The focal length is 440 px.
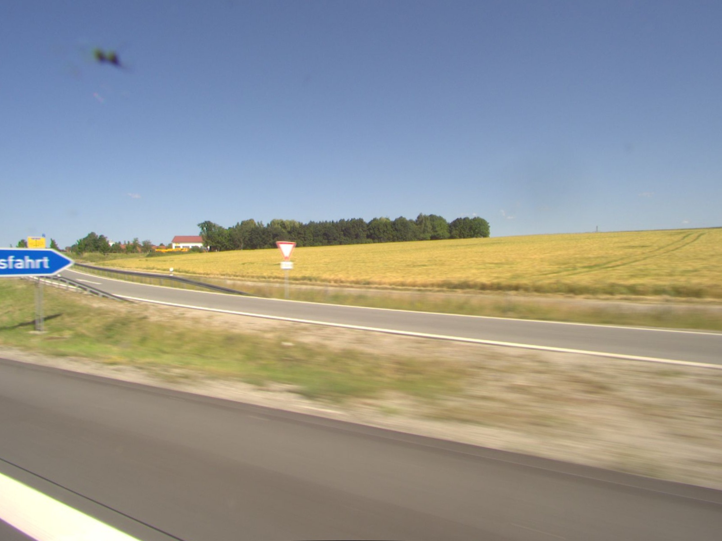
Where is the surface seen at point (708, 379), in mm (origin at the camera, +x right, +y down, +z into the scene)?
(4738, 1429, 6181)

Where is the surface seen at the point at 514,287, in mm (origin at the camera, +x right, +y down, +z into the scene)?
(10994, 1181, 32208)

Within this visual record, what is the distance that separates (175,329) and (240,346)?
3383 mm

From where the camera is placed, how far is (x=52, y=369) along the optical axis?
7.55 m

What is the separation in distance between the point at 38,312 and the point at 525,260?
51515mm

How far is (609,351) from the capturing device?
324 inches

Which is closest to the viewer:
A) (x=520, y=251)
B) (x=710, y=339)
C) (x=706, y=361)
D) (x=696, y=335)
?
(x=706, y=361)

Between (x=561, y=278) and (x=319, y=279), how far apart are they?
25012 mm

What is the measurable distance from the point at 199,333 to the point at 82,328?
5.66 metres

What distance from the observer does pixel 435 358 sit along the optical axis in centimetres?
799

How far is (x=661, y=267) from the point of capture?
38.6 meters

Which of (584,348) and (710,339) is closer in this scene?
(584,348)

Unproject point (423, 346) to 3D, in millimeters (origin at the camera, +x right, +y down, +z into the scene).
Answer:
(1230, 1454, 8779)

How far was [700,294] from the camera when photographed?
24917mm

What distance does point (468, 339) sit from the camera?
9.56 m

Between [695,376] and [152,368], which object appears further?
[152,368]

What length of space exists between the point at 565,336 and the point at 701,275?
28.1m

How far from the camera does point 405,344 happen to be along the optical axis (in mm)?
9192

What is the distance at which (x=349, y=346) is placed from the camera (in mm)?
9327

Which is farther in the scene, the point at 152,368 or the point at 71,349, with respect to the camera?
the point at 71,349

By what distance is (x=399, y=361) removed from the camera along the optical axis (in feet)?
26.4

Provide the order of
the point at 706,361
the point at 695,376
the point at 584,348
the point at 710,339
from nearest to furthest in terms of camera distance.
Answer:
the point at 695,376, the point at 706,361, the point at 584,348, the point at 710,339

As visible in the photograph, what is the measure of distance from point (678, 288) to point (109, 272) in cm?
4870
